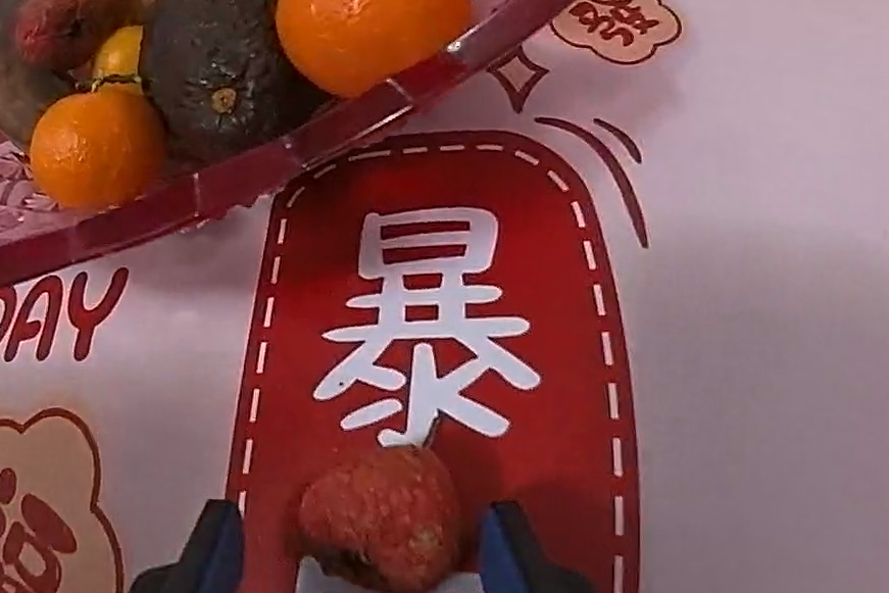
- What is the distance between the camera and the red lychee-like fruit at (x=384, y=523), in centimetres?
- Approximately 10.9 cm.
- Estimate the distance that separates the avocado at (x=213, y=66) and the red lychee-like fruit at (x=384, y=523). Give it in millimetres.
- I get 113 mm.
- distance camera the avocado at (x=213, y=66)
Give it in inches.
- It's 5.5 in away.
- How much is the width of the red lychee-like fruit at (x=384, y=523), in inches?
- About 1.2 in, judging by the image.
